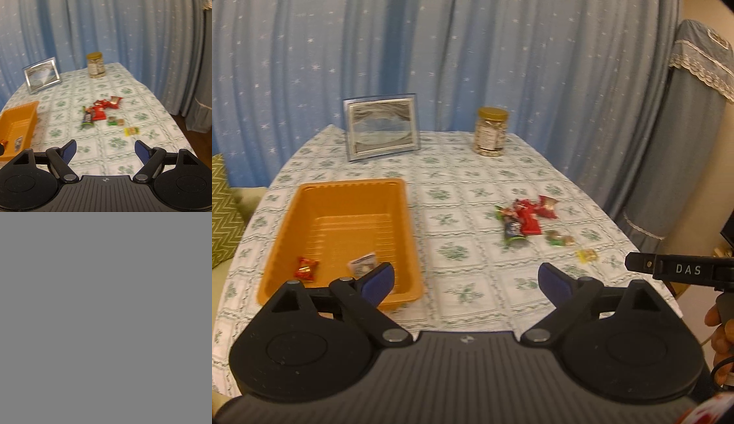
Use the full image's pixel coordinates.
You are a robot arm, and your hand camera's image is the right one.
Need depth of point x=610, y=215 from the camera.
143.1 centimetres
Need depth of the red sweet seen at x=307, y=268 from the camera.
29.8 centimetres
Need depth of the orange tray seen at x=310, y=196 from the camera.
39.7 centimetres
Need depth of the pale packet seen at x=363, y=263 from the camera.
32.8 centimetres
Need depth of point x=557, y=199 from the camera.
58.8 centimetres
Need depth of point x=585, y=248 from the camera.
44.6 centimetres
